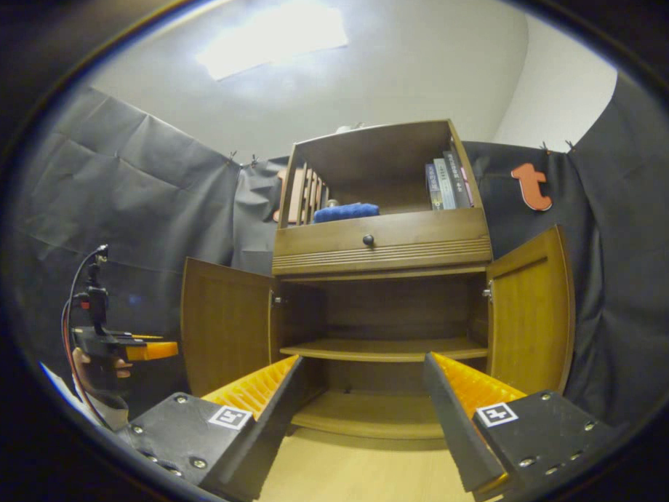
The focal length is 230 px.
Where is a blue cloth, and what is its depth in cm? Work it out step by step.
Pixel: (350, 210)
Endpoints: (313, 216), (378, 207)
Size in the image = √((378 - 313)² + (216 - 207)²) = 66 px
True size ≈ 18.8 cm
Depth = focal length · true size / size in the image = 230 · 18.8 / 66 = 65.5 cm
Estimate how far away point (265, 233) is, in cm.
103.9
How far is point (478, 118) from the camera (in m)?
2.001
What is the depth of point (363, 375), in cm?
86.5
